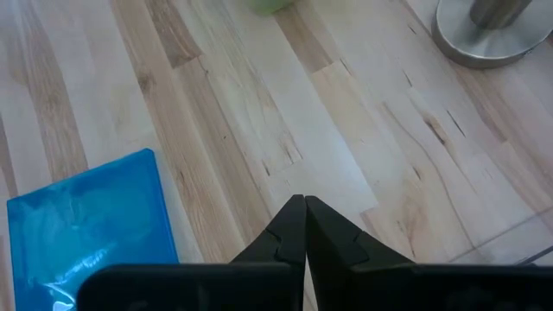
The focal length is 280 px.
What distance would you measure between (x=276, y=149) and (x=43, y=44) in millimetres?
340

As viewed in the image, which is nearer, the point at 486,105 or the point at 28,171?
the point at 486,105

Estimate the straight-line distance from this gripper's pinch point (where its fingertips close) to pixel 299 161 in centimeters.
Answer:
17.2

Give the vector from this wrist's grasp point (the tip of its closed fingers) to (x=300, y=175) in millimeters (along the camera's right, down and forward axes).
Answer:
(12, -1, 168)

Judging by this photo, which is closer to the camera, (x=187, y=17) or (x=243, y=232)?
(x=243, y=232)

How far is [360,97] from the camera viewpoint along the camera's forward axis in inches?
11.21

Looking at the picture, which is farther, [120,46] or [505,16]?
[120,46]

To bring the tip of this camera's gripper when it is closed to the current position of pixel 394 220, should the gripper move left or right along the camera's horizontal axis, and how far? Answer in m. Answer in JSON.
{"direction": "right", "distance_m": 0.097}

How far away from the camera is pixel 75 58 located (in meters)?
0.35

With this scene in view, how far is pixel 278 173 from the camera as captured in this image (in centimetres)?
28.1

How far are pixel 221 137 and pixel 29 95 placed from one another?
0.853ft

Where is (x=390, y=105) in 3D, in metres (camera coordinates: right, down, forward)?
(0.114, -0.052, 0.279)

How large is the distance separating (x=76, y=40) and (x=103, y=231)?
9.71 inches

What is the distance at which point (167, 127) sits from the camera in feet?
1.01

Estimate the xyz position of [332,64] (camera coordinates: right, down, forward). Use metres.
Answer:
(0.058, -0.099, 0.296)

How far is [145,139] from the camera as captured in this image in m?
0.31

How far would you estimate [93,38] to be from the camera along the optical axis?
0.35m

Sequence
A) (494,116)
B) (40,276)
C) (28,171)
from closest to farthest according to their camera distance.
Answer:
(494,116)
(40,276)
(28,171)

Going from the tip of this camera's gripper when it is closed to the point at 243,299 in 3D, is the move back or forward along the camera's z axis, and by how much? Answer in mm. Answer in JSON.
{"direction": "back", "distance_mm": 74}

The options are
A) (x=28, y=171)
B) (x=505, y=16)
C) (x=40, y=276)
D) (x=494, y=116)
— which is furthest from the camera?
(x=28, y=171)

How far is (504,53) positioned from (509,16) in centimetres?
3.1

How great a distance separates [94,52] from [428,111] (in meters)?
0.39

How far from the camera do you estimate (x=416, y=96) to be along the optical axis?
277 millimetres

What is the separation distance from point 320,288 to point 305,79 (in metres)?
0.25

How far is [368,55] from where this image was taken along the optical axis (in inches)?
11.53

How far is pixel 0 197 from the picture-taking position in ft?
1.05

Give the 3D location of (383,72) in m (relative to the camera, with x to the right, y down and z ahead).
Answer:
(0.109, -0.087, 0.287)
